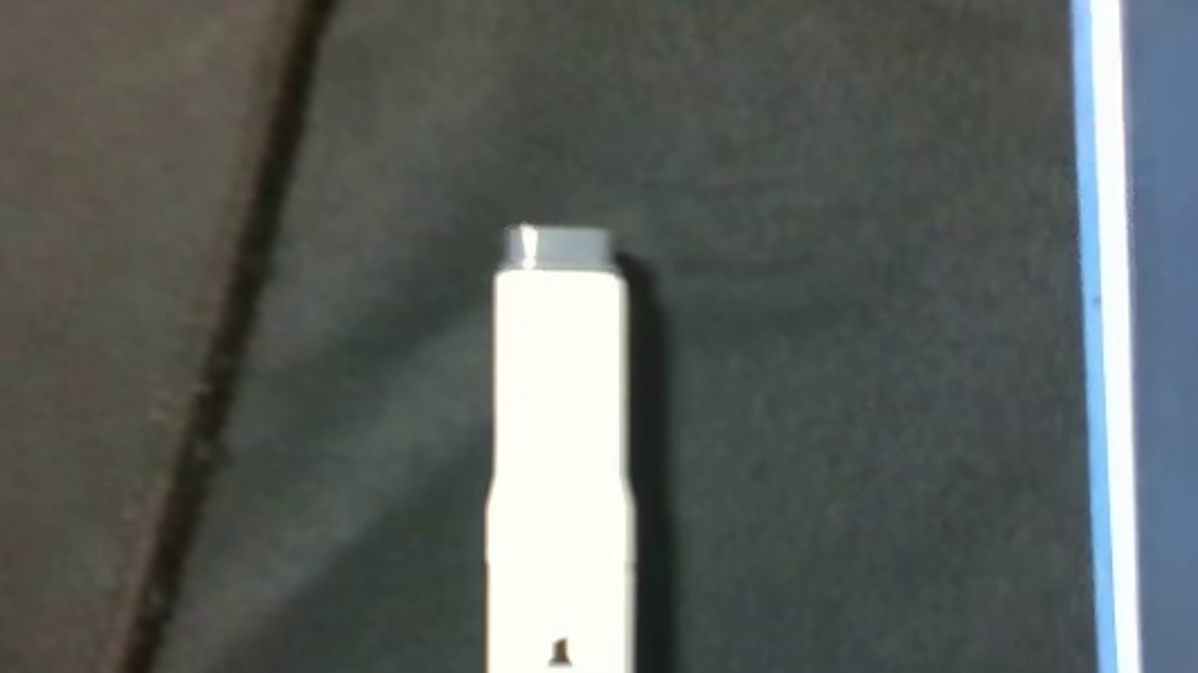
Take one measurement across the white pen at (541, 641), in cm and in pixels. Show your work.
Actual span: about 1.5 cm
Endpoints: (489, 641), (630, 642)
Span in pixels = sqrt((630 - 489)^2 + (642 - 641)^2) = 141 px
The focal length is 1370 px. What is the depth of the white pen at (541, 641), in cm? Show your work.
Depth = focal length * actual span / span in pixels = 1370 * 1.5 / 141 = 14.6 cm
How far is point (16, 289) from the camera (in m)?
0.154
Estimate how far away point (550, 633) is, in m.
0.145
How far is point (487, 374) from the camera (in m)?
0.159
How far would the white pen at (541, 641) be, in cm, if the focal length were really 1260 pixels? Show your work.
Depth = focal length * actual span / span in pixels = 1260 * 1.5 / 141 = 13.4 cm
